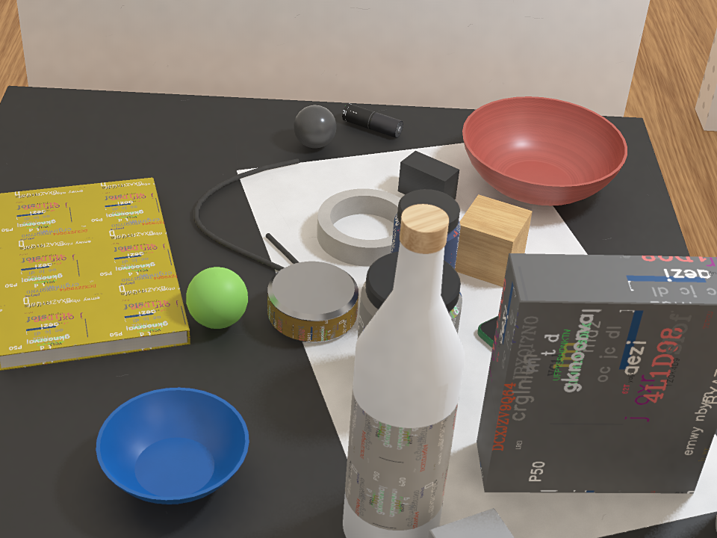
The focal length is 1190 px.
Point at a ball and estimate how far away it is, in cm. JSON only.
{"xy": [216, 297], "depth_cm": 106.7}
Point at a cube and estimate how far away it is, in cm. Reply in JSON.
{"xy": [491, 238], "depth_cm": 114.7}
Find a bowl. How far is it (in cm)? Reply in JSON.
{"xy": [172, 444], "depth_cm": 98.4}
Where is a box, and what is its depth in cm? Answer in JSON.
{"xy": [601, 375], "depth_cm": 88.8}
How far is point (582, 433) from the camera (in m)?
0.927
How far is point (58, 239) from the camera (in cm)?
116.6
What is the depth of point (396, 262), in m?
1.004
